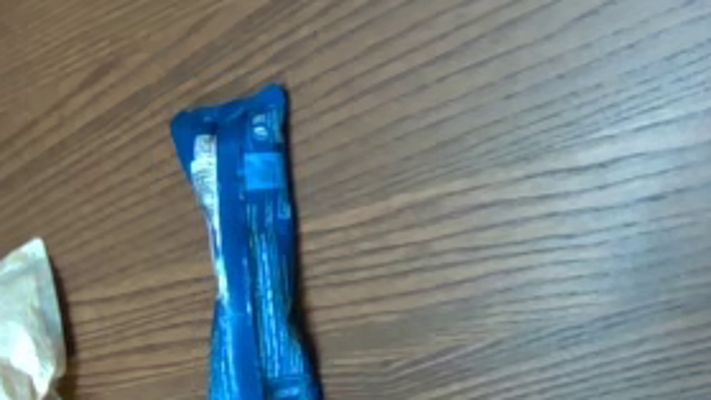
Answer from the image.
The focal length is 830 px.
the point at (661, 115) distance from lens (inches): 13.1
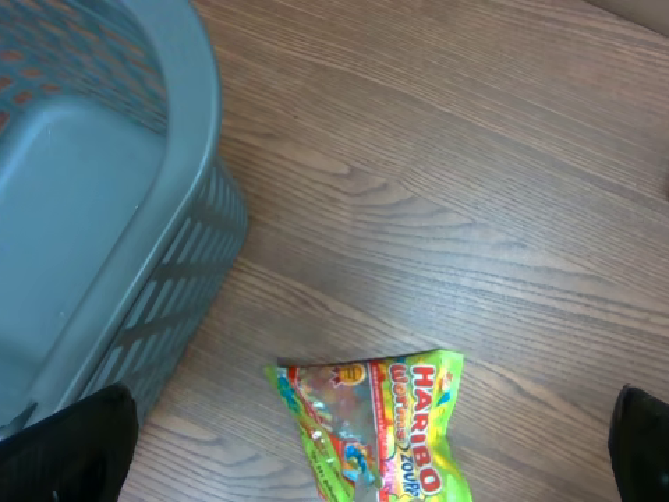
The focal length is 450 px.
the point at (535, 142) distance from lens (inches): 17.1
